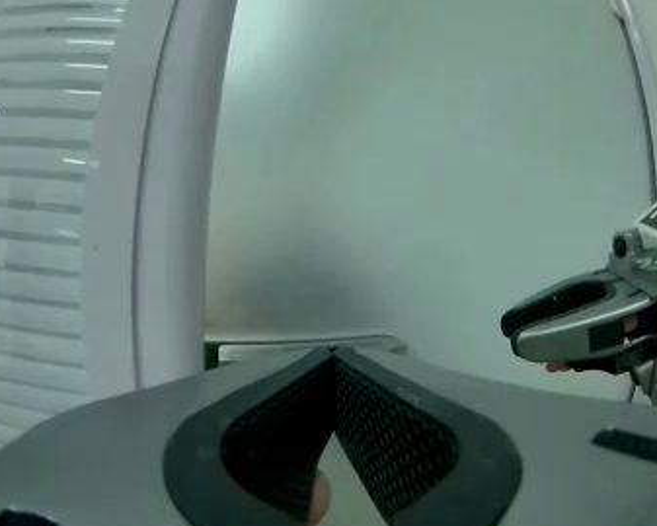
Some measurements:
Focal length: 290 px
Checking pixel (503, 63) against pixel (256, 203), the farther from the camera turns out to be pixel (503, 63).
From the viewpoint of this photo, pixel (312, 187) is nine inches away.
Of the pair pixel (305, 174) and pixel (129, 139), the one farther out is pixel (305, 174).
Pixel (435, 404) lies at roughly three inches from the camera.
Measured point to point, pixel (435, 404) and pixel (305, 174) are eight inches apart.
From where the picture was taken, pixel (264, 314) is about nine inches away.
